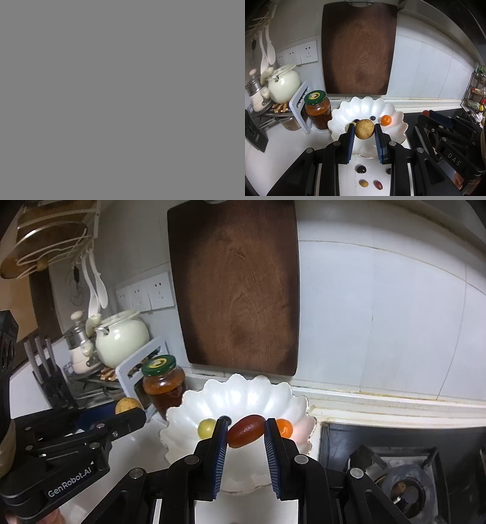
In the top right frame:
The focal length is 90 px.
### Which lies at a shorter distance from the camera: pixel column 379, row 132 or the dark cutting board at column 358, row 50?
pixel column 379, row 132

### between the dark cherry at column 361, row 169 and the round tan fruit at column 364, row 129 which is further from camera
dark cherry

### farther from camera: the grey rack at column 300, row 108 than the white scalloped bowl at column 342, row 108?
No.

